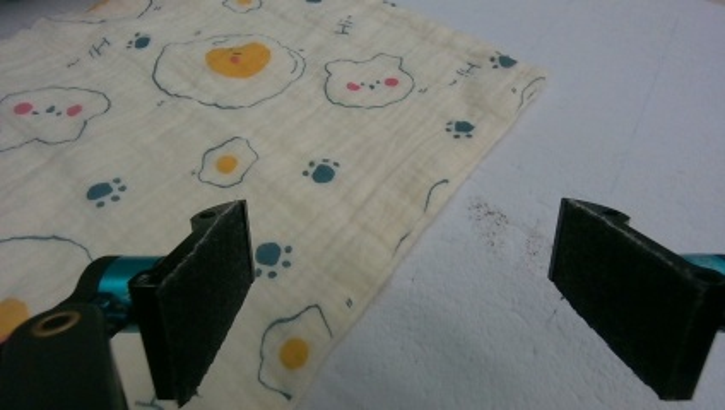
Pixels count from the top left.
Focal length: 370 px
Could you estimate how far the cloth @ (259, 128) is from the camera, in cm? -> 19.0 cm
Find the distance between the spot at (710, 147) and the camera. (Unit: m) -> 0.190 m
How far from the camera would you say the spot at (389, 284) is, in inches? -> 5.6 in
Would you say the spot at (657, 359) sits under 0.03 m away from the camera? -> no
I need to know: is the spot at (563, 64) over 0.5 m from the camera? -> no
